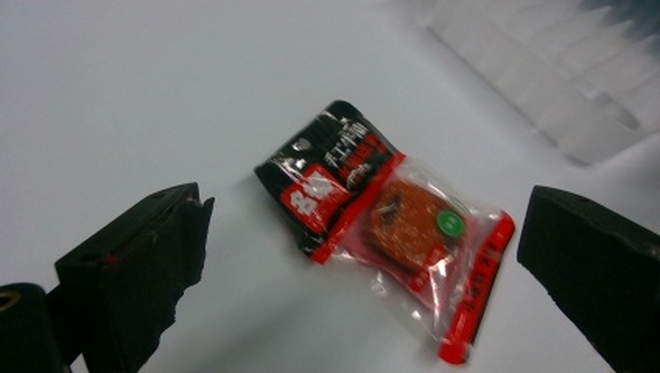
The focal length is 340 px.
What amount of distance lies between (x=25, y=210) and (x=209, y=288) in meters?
0.11

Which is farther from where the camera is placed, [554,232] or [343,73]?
[343,73]

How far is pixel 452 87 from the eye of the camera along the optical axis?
1.031 ft

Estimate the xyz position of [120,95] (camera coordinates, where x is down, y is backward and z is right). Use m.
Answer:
(-0.066, -0.242, -0.151)

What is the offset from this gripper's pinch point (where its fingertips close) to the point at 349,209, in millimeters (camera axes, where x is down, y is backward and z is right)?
(6, -94, 2)

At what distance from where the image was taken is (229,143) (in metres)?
0.24

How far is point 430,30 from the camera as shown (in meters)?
0.35

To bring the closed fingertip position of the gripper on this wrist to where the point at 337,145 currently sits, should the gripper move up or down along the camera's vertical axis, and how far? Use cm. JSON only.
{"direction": "up", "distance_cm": 3.6}

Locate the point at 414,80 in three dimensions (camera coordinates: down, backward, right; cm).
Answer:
(-9.8, -31.0, 7.8)

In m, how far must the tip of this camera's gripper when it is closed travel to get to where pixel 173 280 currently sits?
0.06

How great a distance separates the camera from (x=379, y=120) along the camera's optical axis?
0.28 m

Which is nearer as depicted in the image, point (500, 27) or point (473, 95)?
point (500, 27)

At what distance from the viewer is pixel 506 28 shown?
28.4cm

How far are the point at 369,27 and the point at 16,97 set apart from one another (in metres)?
0.29

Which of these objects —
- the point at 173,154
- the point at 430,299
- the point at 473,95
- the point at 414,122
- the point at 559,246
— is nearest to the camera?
the point at 559,246

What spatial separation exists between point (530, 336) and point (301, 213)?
6.22 inches

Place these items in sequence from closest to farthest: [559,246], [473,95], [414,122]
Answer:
[559,246], [414,122], [473,95]

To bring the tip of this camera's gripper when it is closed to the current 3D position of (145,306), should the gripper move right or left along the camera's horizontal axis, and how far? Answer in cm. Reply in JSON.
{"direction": "left", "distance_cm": 4.7}

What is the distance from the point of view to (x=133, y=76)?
0.25 metres

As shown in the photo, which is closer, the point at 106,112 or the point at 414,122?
the point at 106,112

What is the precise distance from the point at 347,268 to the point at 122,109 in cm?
19.1

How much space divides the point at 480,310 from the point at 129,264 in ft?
0.60

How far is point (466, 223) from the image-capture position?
0.702ft

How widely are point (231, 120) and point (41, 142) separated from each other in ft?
0.39

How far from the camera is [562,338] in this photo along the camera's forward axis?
0.21 meters

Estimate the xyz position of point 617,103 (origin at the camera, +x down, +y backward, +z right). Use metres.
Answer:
(-0.084, -0.334, 0.286)

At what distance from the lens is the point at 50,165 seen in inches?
8.10
